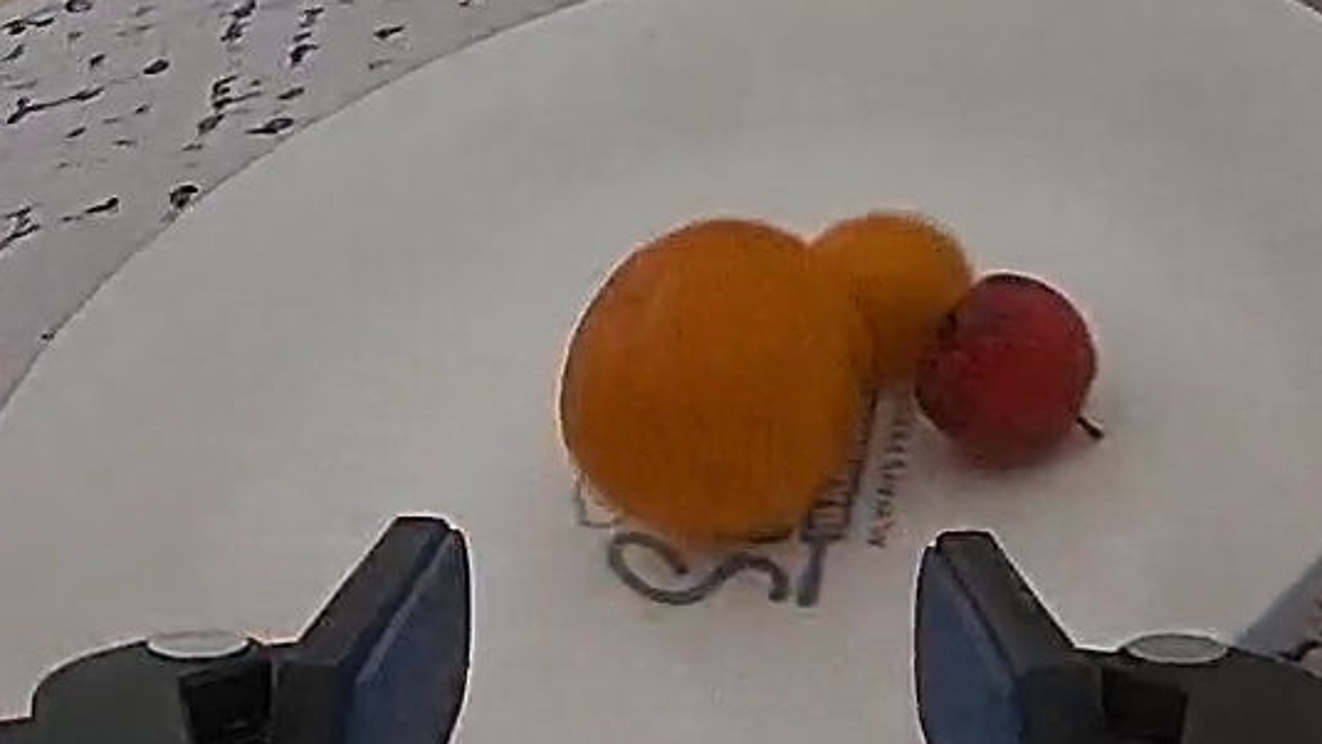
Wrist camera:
dist the large orange at column 720, row 372 to the white plate at column 334, row 349: 0.09 m
the large orange at column 720, row 372 width: 0.04 m
the red fruit at column 1006, row 372 est. width: 0.02 m
the white plate z-depth: 0.29 m
the large orange at column 720, row 372 z distance from camera: 0.23 m
depth at the red fruit at column 1006, row 372: 0.23 m
